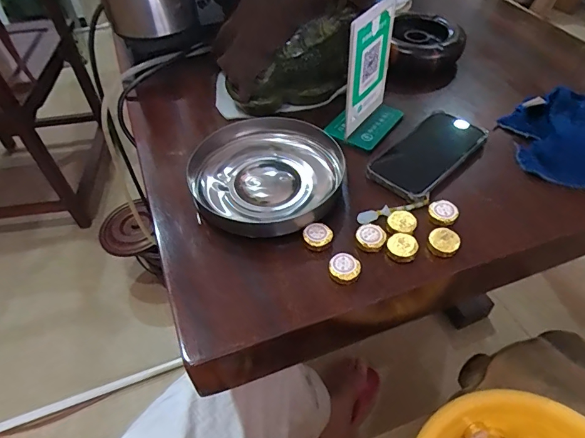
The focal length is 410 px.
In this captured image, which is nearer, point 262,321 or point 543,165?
point 262,321

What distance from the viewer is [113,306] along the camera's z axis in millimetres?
1214

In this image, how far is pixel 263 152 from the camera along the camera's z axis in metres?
0.538

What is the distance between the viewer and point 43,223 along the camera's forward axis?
4.484 ft

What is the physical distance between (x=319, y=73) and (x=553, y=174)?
0.333 m

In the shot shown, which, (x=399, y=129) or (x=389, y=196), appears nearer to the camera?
(x=389, y=196)

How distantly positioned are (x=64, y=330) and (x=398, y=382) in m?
0.959

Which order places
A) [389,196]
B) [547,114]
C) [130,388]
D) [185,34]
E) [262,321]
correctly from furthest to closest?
[130,388] > [185,34] > [547,114] > [389,196] > [262,321]

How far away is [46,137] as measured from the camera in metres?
1.692

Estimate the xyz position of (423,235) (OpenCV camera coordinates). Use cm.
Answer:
(14.1, 1.8, 44.7)

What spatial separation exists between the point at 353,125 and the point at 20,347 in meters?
1.085

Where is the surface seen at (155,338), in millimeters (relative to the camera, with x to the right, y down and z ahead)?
(-370, 323, 1117)

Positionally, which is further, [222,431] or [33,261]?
[33,261]

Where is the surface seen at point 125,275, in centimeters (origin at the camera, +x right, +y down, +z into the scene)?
(-51.3, 17.4, 127.5)

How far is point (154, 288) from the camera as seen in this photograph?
125.6 cm

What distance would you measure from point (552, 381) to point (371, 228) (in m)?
0.449

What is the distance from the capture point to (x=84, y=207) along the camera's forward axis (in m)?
1.399

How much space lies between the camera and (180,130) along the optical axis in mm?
912

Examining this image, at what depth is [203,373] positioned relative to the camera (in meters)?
0.371

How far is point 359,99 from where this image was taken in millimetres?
534

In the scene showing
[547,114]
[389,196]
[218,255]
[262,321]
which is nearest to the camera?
[262,321]

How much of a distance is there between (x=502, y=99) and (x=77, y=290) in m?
1.238

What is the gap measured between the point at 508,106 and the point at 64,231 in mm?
1312
